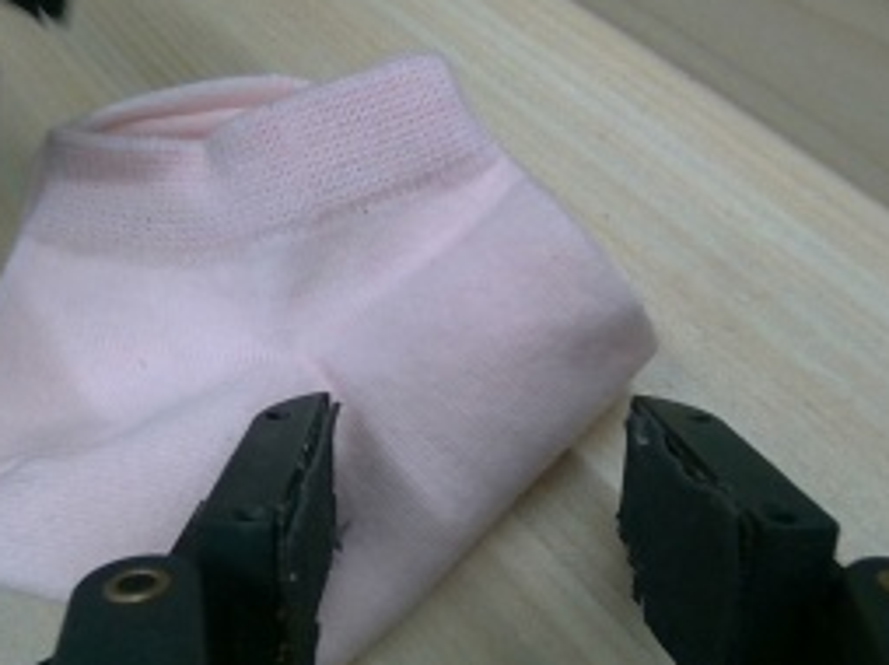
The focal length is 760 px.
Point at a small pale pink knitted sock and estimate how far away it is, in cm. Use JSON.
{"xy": [288, 239], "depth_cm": 10.8}
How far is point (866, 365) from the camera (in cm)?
11.9
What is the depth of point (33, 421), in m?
0.10
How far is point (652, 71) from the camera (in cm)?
14.7
